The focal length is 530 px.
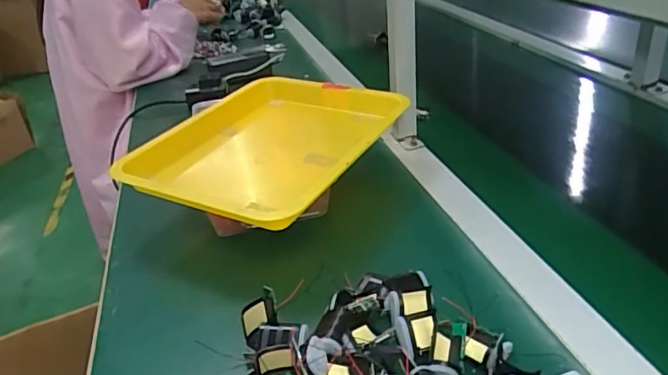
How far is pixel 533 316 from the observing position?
46.7 cm

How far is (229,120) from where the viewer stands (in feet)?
2.44

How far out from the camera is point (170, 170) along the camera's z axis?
2.086ft

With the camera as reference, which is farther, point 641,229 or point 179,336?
point 641,229

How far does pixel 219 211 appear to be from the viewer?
20.89 inches

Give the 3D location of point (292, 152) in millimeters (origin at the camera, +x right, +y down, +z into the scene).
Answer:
(-53, -44, 668)

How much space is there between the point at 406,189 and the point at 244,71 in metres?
0.50

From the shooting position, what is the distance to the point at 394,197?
0.66m

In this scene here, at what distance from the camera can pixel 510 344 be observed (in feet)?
1.44

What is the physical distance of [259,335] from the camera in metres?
0.47

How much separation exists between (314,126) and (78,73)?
66.9 centimetres

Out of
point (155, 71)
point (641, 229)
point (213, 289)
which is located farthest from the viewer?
point (155, 71)

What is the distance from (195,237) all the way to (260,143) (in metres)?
0.15

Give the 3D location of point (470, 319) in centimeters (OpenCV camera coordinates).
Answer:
(11.9, 11.5, 45.8)

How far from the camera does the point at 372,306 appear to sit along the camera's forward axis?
1.510 feet

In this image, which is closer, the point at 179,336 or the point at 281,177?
the point at 179,336

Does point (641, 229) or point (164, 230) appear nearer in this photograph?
point (164, 230)

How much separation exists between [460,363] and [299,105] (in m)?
0.48

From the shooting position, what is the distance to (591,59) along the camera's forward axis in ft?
3.72

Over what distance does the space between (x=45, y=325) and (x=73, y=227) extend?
1.01 m

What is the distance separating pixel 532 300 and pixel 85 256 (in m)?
1.67

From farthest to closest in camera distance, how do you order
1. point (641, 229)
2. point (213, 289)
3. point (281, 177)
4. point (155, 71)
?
point (155, 71)
point (641, 229)
point (281, 177)
point (213, 289)

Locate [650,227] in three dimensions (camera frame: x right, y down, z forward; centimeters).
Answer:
(47.9, 6.1, 79.7)
